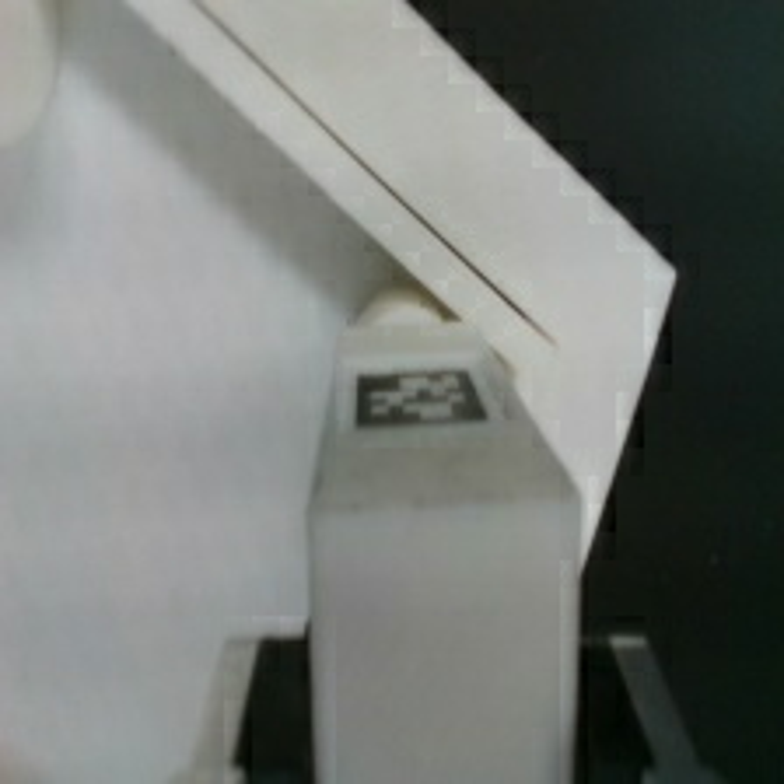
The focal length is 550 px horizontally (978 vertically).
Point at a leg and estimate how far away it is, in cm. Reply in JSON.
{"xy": [439, 526], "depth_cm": 6.3}
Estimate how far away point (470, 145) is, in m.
0.119
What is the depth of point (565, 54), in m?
0.145
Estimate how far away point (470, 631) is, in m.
0.064
